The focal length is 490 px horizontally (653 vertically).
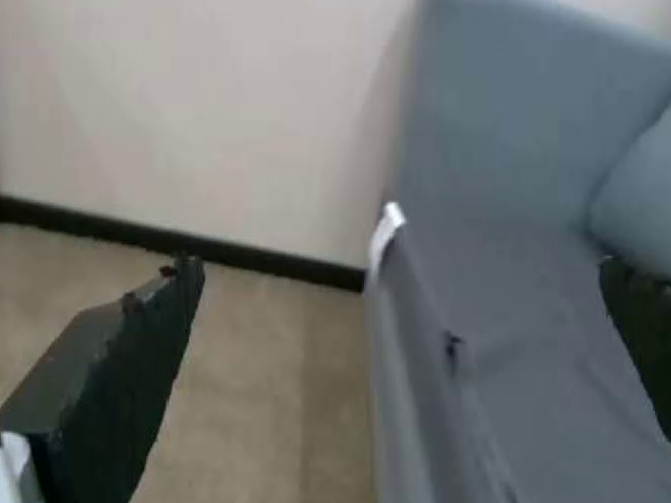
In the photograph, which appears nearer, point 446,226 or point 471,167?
point 446,226

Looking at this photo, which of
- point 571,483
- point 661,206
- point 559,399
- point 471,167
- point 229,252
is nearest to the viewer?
point 571,483

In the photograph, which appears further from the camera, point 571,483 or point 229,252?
point 229,252

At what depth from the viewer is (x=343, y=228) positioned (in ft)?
3.797

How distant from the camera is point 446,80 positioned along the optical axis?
0.913m

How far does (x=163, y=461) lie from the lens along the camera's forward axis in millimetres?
739

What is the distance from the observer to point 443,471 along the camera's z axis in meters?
0.449

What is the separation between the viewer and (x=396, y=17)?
102.1 cm

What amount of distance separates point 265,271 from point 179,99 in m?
0.340

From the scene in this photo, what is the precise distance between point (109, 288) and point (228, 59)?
425 mm

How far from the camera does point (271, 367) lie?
94.4 centimetres

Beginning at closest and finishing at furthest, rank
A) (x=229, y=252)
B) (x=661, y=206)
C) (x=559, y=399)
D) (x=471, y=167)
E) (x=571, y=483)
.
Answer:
(x=571, y=483) < (x=559, y=399) < (x=661, y=206) < (x=471, y=167) < (x=229, y=252)

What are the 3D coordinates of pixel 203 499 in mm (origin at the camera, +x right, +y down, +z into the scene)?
(-187, 265, 702)

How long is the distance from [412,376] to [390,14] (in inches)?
25.72

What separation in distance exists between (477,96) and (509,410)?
588mm

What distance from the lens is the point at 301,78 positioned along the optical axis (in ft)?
3.461

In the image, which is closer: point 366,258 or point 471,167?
point 471,167

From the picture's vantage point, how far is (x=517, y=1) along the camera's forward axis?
34.73 inches

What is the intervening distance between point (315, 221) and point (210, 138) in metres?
0.265

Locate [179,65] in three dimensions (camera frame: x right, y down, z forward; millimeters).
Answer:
(-319, -286, 1042)

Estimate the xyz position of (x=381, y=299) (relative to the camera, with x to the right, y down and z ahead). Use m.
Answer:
(0.071, 0.056, 0.751)

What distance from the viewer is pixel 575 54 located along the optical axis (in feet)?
2.904

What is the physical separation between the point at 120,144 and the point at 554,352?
92.7 cm
